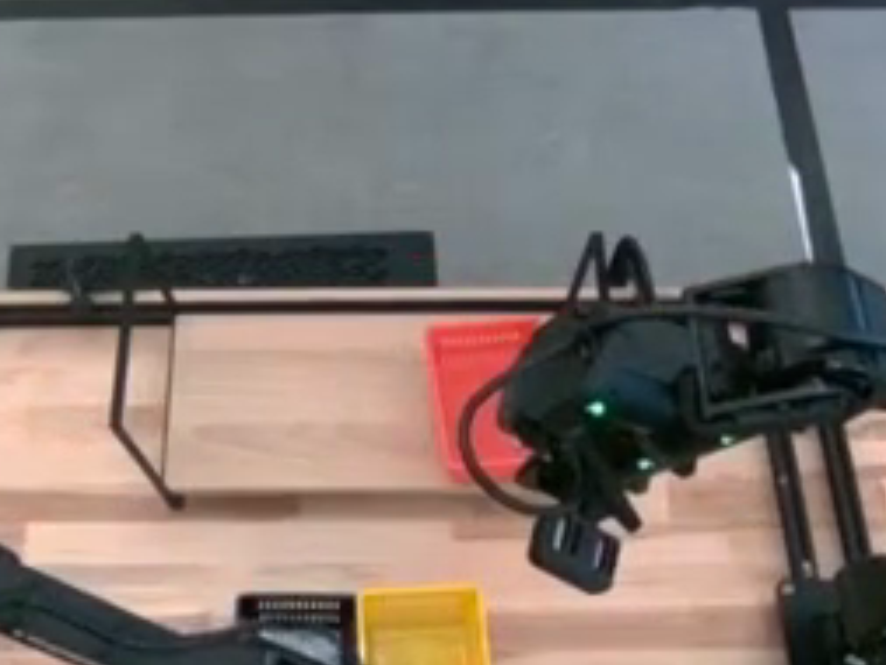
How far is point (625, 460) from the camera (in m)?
0.655
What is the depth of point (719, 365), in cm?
56.0
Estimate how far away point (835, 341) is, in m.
0.532
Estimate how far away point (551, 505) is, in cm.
66.4
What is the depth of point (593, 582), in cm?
66.2
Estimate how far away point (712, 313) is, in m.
0.572
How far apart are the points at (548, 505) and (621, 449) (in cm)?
5.4
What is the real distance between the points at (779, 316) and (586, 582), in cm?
19.5
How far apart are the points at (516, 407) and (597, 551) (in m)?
0.100
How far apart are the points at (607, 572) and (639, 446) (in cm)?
7.9
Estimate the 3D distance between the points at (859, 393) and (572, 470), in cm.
18.8
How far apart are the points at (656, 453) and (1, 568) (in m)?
0.393
